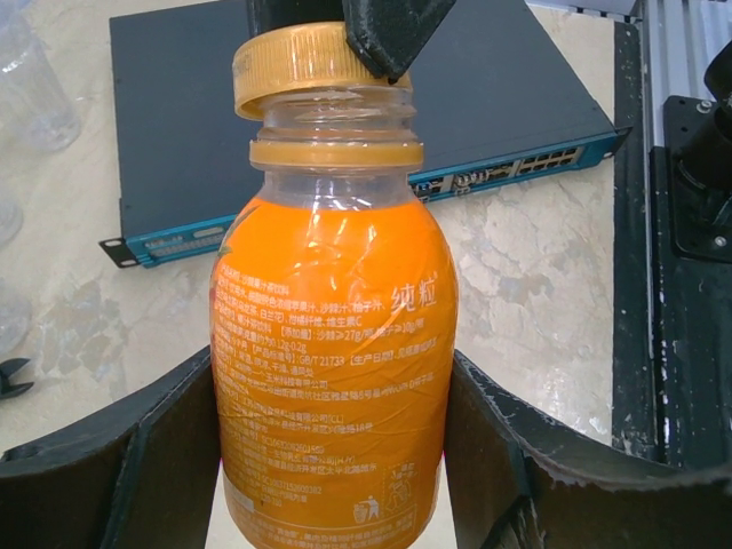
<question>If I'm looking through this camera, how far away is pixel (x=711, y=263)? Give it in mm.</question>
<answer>432 millimetres</answer>
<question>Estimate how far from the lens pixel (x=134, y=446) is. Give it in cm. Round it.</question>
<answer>8 centimetres</answer>
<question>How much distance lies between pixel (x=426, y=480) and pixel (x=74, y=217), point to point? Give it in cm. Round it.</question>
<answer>44 centimetres</answer>
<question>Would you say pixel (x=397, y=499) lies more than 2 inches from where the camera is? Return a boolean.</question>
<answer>True</answer>
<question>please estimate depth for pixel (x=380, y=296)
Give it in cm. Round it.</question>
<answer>10 centimetres</answer>
